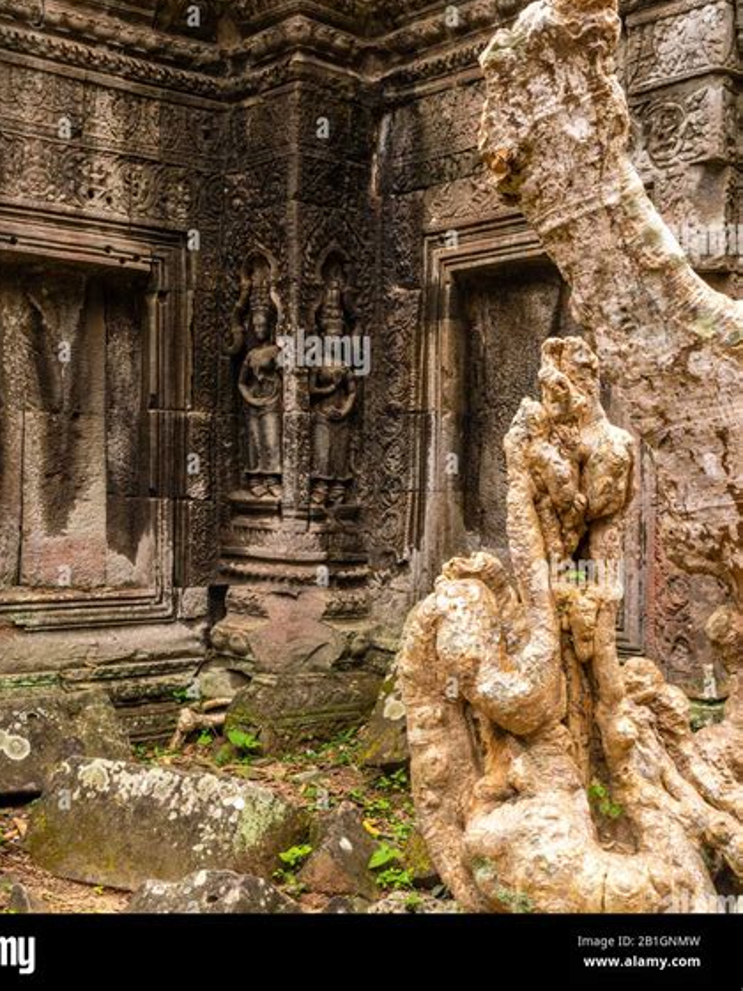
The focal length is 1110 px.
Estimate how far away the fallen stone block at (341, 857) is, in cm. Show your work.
Endpoints: (342, 804), (341, 897)
Physical size ≈ 35.0 cm
Apparent size = sqrt((342 - 341)^2 + (897 - 804)^2) = 93 px
Depth = focal length * physical size / apparent size = 1110 * 35.0 / 93 = 417.7 cm
